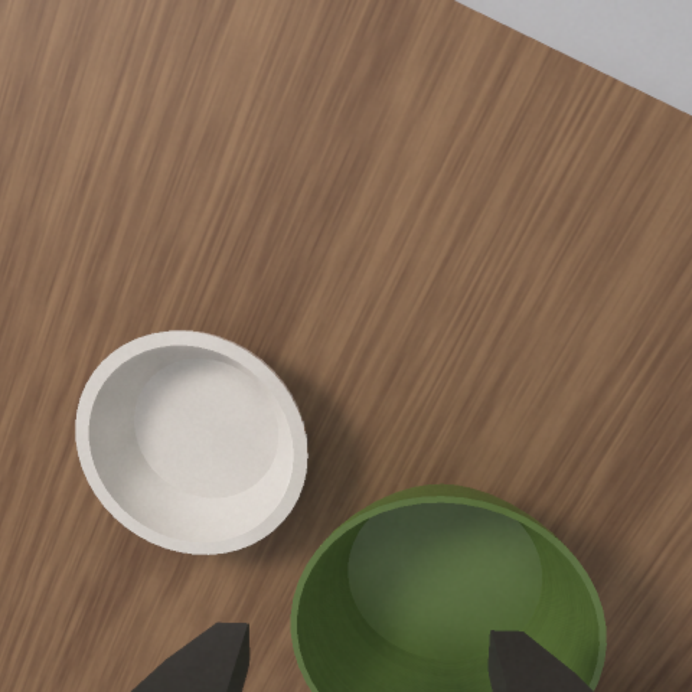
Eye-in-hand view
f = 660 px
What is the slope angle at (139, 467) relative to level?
roughly 51 deg

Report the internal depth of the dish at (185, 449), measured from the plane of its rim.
roughly 0.011 m

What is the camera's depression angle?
roughly 74 deg

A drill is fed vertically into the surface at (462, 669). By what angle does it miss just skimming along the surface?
roughly 25 deg

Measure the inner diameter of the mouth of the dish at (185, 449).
roughly 0.049 m

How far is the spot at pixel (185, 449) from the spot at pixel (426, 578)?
roughly 0.068 m

